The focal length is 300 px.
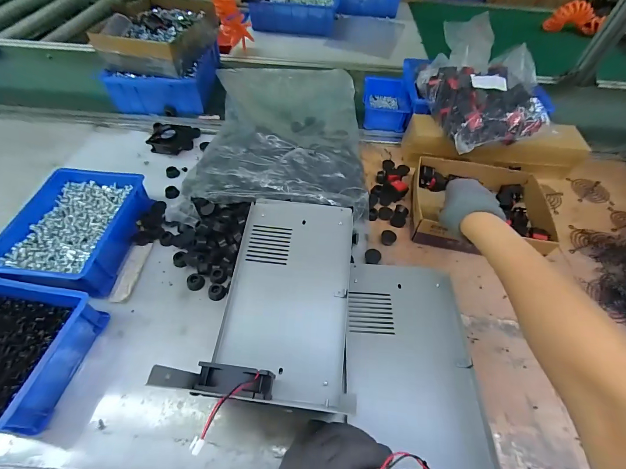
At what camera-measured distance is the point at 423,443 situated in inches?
12.86

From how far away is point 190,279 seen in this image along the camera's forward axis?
44.3cm

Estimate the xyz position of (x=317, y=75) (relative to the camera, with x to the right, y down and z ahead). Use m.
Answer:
(0.011, -0.368, 0.702)

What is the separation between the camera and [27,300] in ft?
1.261

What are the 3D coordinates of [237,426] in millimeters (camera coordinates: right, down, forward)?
(-87, 220, 347)

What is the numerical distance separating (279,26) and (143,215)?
0.803m

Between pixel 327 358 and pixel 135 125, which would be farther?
pixel 135 125

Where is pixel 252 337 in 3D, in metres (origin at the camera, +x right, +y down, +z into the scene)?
(-0.076, 0.129, 0.382)

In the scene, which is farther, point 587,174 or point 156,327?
point 587,174

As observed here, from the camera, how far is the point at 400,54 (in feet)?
3.055

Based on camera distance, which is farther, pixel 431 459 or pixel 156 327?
pixel 156 327

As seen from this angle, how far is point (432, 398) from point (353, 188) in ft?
1.036

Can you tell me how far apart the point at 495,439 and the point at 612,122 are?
2.572 ft

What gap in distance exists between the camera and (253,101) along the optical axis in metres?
0.630

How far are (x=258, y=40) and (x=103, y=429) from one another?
3.520 ft

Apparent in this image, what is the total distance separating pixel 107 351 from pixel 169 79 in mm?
549

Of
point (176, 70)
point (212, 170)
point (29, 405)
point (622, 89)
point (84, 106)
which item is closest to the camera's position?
point (29, 405)

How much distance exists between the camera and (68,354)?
35.5 centimetres

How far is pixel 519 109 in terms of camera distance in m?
0.513

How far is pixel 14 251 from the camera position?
0.414 meters

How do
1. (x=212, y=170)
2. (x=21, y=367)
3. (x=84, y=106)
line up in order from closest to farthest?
(x=21, y=367)
(x=212, y=170)
(x=84, y=106)

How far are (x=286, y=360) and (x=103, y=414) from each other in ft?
0.703

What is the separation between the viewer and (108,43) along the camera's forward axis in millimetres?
599
